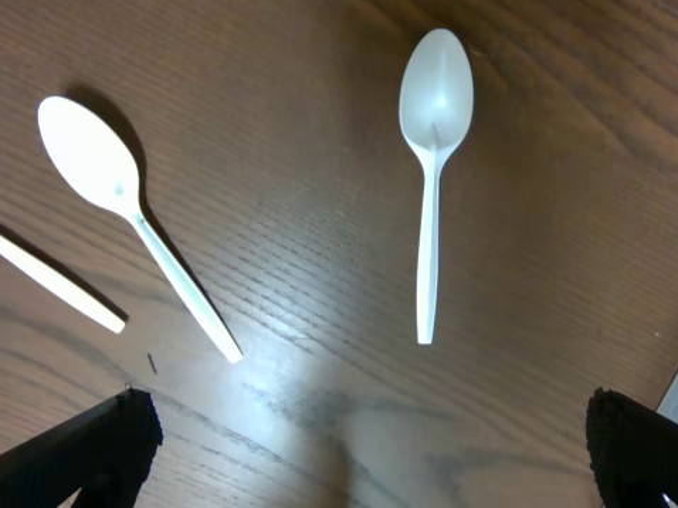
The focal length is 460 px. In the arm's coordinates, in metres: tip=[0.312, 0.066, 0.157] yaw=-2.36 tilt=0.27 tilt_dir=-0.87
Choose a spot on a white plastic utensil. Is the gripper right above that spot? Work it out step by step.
White plastic utensil: at (437, 87)
Spot straight below the gripper: (357, 256)
Error right in the picture ≈ 0.040 m
Error up in the picture ≈ 0.090 m
Picture right, in the arm's axes = (cos(yaw), sin(yaw)) = (cos(-2.36), sin(-2.36)) = (-0.710, -0.704)
Picture up, in the arm's axes = (-sin(yaw), cos(yaw)) = (0.704, -0.710)
Move = error right × picture right + error up × picture up = 0.040 × (-0.710, -0.704) + 0.090 × (0.704, -0.710) = (0.035, -0.092) m
Goal = tip + move = (0.312, 0.066) + (0.035, -0.092) = (0.347, -0.026) m
Distance to move = √(0.035² + (-0.092)²) = 0.098 m
Lined up (within 0.02 m)? 0.098 ≥ 0.02, so no
